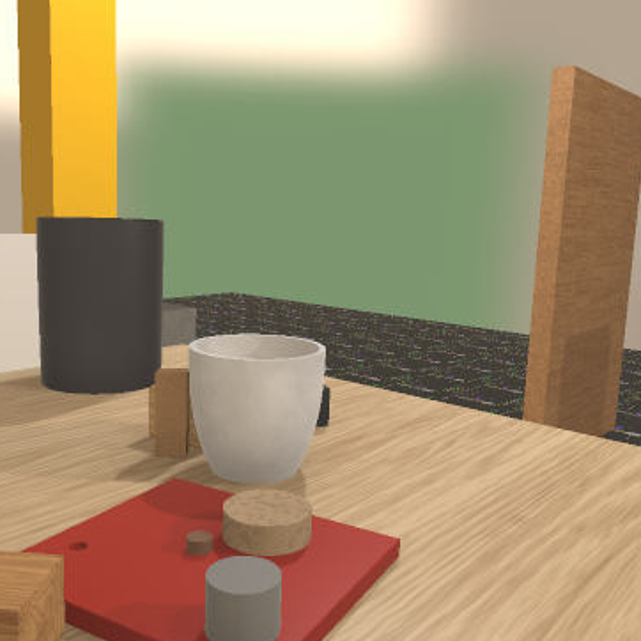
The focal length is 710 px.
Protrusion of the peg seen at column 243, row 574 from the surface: 2.4 cm
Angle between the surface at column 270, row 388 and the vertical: 2 deg
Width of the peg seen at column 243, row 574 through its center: 3.1 cm
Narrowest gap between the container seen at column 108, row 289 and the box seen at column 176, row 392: 17.4 cm
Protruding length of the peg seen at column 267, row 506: 1.6 cm
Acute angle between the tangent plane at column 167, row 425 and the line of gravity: 0 deg
